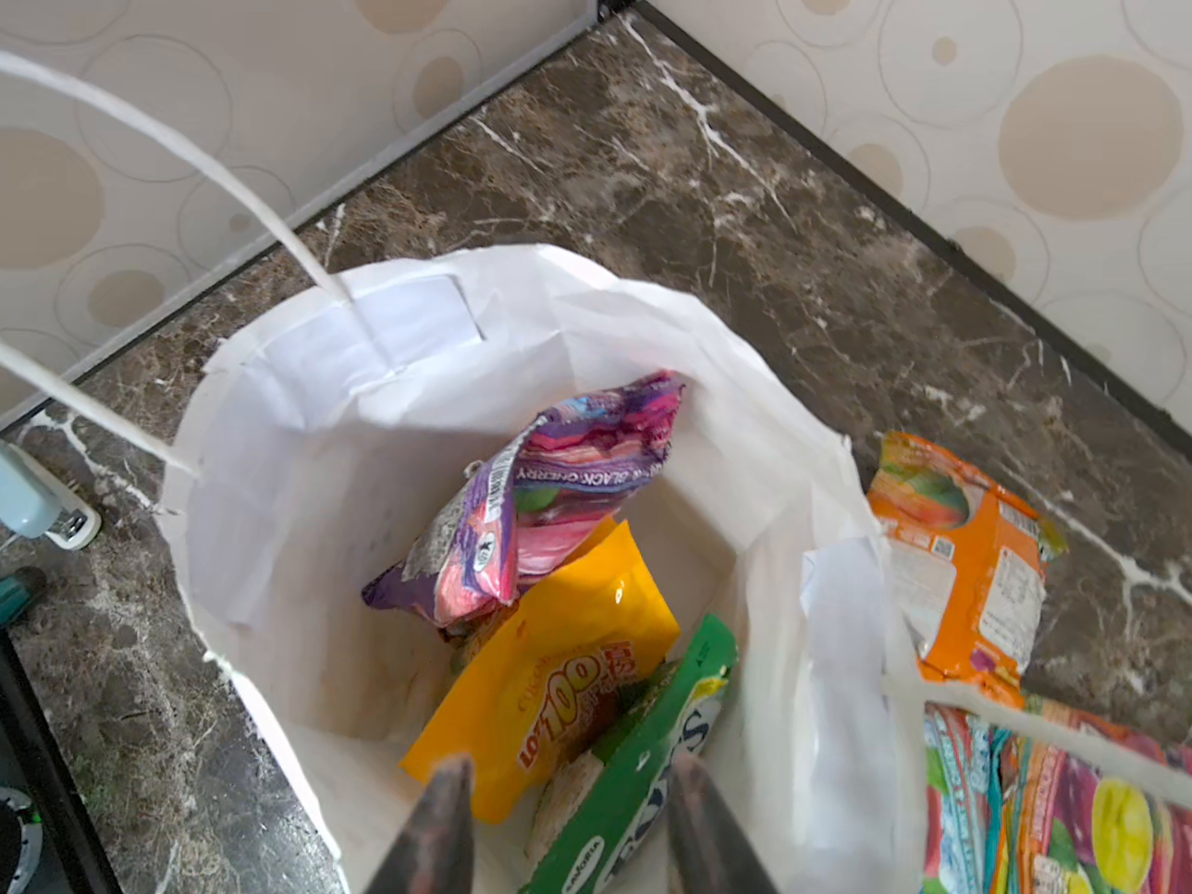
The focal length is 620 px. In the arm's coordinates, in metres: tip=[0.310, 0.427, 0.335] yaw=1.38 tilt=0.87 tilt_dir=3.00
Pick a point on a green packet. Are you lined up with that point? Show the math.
Green packet: pixel (603, 801)
Where the gripper would land, going straight down: (586, 747)
Error right in the image ~ 0.008 m
Error up in the image ~ -0.018 m
Image right, in the arm's axes = (cos(yaw), sin(yaw)) = (cos(1.38), sin(1.38)) = (0.190, 0.982)
Image up, in the arm's axes = (-sin(yaw), cos(yaw)) = (-0.982, 0.190)
Move = error right * image right + error up * image up = 0.008 * (0.190, 0.982) + (-0.018) * (-0.982, 0.190) = (0.019, 0.004) m
Target = tip + move = (0.310, 0.427) + (0.019, 0.004) = (0.329, 0.431) m
Distance to move = sqrt(0.019**2 + 0.004**2) = 0.019 m
Lined up (within 0.02 m)? 0.019 < 0.02, so yes
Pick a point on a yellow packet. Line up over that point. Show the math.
Yellow packet: pixel (591, 630)
Where the gripper would land, going straight down: (586, 747)
Error right in the image ~ 0.003 m
Error up in the image ~ 0.045 m
Image right, in the arm's axes = (cos(yaw), sin(yaw)) = (cos(1.38), sin(1.38)) = (0.190, 0.982)
Image up, in the arm's axes = (-sin(yaw), cos(yaw)) = (-0.982, 0.190)
Move = error right * image right + error up * image up = 0.003 * (0.190, 0.982) + 0.045 * (-0.982, 0.190) = (-0.044, 0.011) m
Target = tip + move = (0.310, 0.427) + (-0.044, 0.011) = (0.266, 0.438) m
Distance to move = sqrt((-0.044)**2 + 0.011**2) = 0.045 m
Lined up before the move (within 0.02 m)? 0.045 >= 0.02, so no
